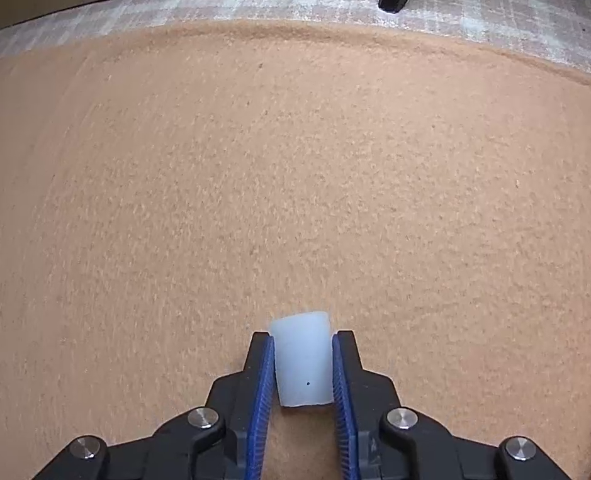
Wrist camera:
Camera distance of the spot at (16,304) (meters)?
0.154
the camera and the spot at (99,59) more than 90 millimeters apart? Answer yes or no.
Yes.
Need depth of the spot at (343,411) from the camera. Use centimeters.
8.3
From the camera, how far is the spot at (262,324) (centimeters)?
13.3
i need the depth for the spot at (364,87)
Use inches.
6.4
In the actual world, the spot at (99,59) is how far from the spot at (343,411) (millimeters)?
240
